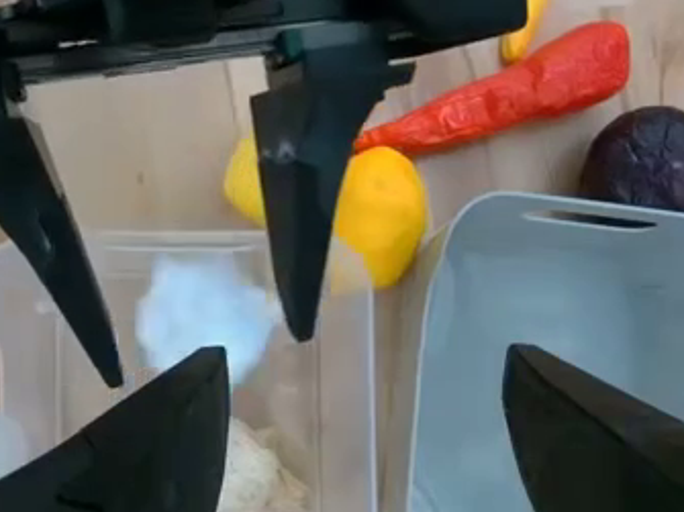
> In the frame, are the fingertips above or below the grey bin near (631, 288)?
below
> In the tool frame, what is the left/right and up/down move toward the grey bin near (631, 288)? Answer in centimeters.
right 15.3 cm; down 7.1 cm
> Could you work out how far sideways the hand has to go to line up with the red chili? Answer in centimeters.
right 11.4 cm
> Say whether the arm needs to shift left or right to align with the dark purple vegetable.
right
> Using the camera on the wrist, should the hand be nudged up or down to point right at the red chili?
up
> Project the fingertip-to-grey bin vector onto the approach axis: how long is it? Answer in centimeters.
20.9 cm
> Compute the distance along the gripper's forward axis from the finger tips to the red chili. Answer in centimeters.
22.4 cm
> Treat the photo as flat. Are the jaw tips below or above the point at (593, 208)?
below
